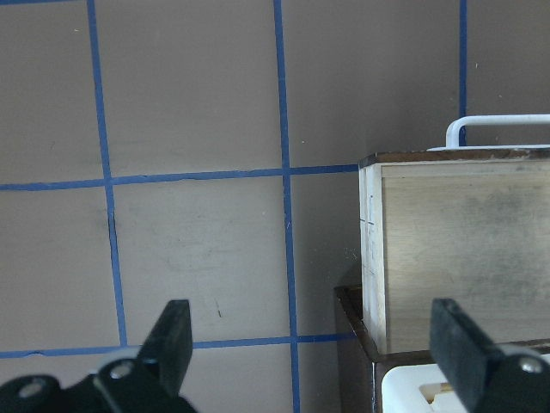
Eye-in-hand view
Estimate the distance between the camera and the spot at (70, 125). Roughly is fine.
It's about 529 mm away.
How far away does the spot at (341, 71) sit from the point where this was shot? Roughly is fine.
I'd say 529 mm.
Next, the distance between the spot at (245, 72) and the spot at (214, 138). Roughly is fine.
About 94 mm apart.
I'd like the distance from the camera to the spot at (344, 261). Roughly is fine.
Estimated at 555 mm.
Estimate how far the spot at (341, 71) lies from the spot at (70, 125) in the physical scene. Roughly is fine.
My estimate is 364 mm.
